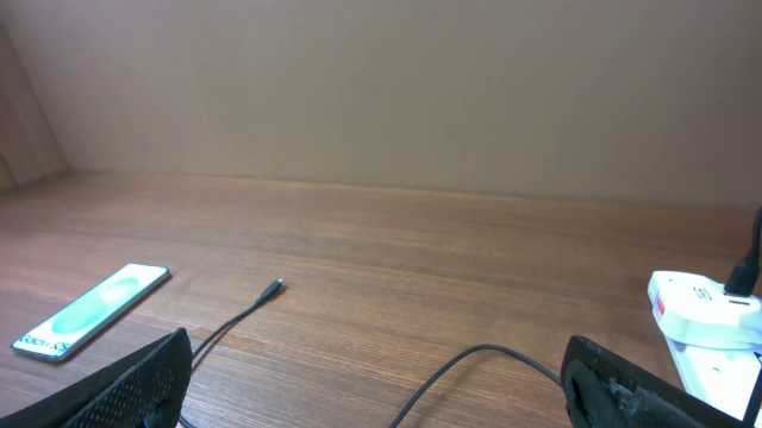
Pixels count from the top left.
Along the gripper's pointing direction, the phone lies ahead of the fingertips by 24.1 cm.
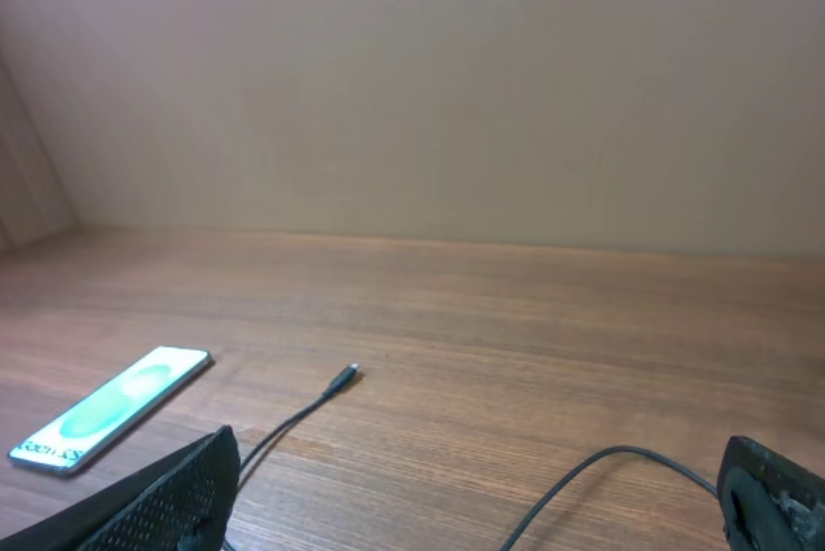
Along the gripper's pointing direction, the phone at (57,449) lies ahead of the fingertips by 21.0 cm.
